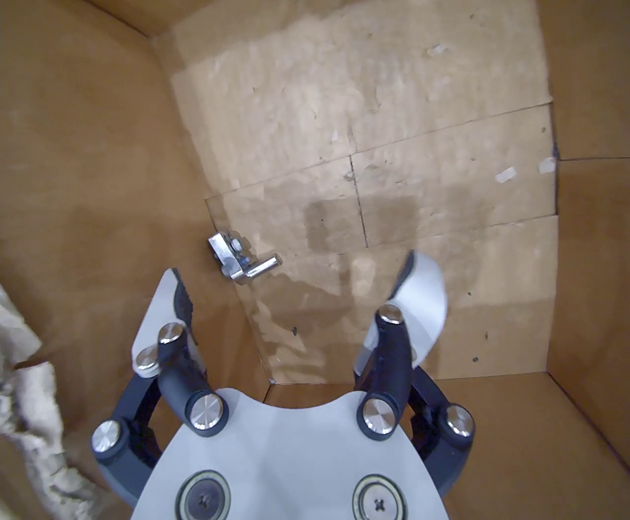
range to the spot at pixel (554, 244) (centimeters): 29
